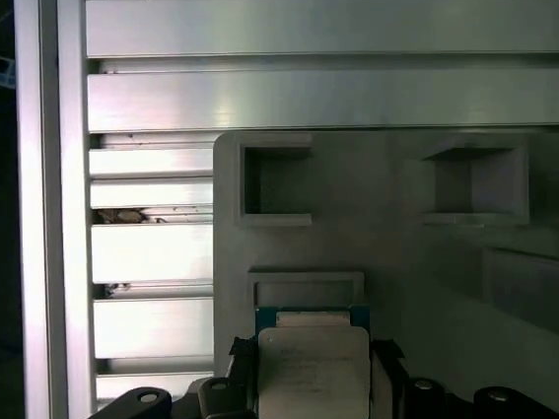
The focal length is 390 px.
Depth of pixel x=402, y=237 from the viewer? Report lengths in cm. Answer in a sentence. Pixel x=402, y=237 sits 20.1 cm from the camera.
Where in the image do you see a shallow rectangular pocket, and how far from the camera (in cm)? x=307, y=289, 19.0 cm
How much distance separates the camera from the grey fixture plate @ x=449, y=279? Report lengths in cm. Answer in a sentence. The estimated depth of the grey fixture plate @ x=449, y=279 from the camera is 20.2 cm.
